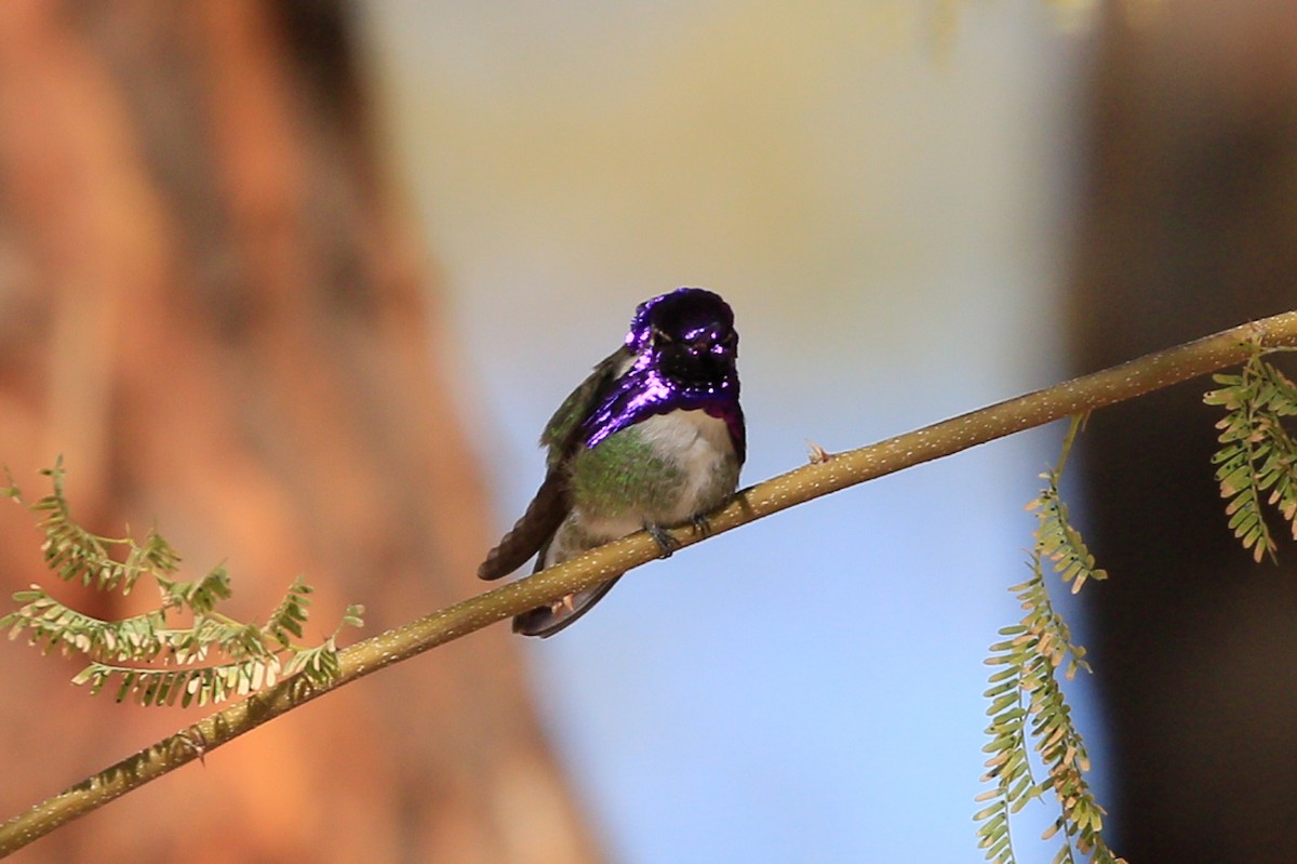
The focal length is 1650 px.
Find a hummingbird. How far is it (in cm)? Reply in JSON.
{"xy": [636, 447], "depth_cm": 32.2}
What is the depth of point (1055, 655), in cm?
27.0
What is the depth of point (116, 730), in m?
0.44
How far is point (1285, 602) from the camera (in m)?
0.44
